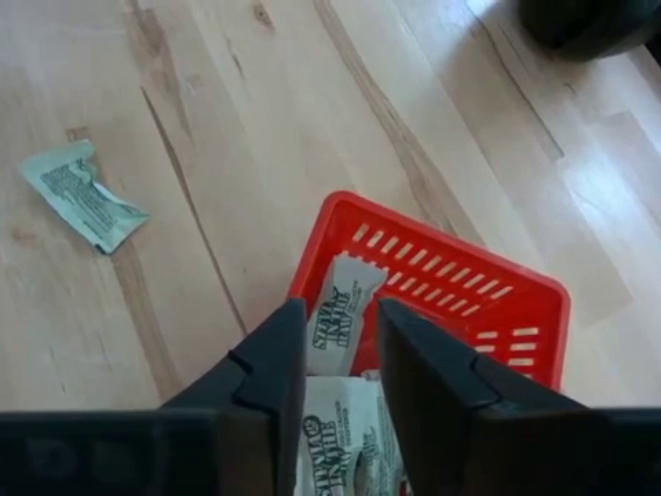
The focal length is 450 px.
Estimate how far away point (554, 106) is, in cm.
29.5
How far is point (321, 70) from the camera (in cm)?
26.6
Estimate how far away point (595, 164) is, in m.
0.286
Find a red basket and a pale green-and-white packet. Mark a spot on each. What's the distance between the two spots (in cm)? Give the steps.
Red basket: pixel (499, 305), depth ≈ 20.6 cm
Pale green-and-white packet: pixel (101, 215), depth ≈ 20.9 cm
Difference in the image plane ≈ 18.9 cm
Depth difference = 20.9 − 20.6 = 0.3 cm
Straight-line distance = √(difference in the image plane² + depth difference²) = √(18.9² + 0.3²) = 18.9 cm
